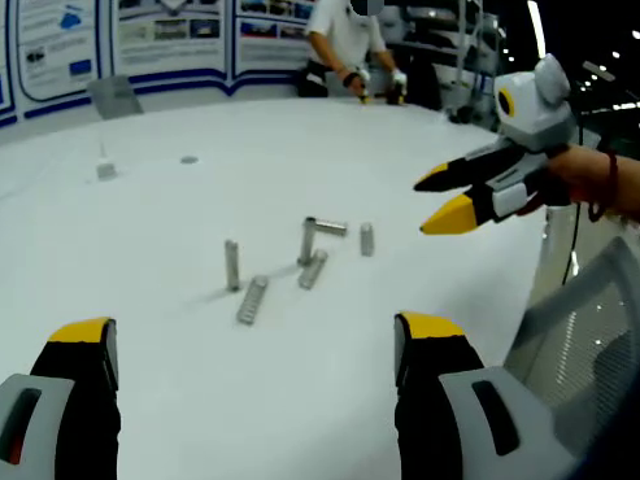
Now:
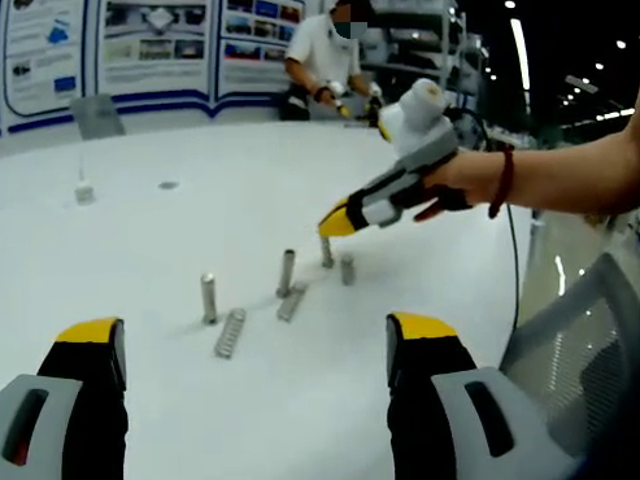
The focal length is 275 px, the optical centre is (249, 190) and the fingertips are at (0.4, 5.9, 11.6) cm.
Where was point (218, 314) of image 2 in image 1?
[241, 281]
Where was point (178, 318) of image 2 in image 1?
[199, 287]
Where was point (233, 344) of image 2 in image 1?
[255, 310]
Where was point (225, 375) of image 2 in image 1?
[245, 344]
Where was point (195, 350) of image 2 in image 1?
[217, 318]
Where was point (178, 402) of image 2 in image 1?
[199, 371]
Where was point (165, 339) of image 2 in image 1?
[186, 307]
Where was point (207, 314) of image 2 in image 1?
[229, 281]
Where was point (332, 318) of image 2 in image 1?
[352, 289]
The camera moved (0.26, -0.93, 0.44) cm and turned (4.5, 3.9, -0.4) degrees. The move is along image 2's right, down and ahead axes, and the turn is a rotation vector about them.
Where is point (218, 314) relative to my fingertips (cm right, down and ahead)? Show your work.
Match in image 1: (241, 281)
Lens distortion: small
Without the rotation = (241, 281) rotated by (-4.5, -3.9, 0.4) degrees = (221, 306)
Parallax in y = 306 − 314 = -8 px, too small to triangulate
Depth by eye ≈ 25.5 cm
Right of the camera ≈ -3.1 cm
Down from the camera ≈ 12.4 cm
From the fingertips = (right, down, depth) − fingertips = (-3.1, 12.4, 25.5) − (0.4, 5.9, 11.6) = (-3.5, 6.5, 13.9) cm
Between the fingers? no
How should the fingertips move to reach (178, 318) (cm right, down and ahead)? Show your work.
Match in image 1: (199, 287)
Lens distortion: too large to triangulate
Depth by eye ≈ 24.5 cm
Right of the camera ≈ -7.0 cm
Down from the camera ≈ 12.7 cm
From the fingertips = (right, down, depth) − fingertips = (-7.0, 12.7, 24.5) − (0.4, 5.9, 11.6) = (-7.4, 6.8, 12.9) cm
Between the fingers? no
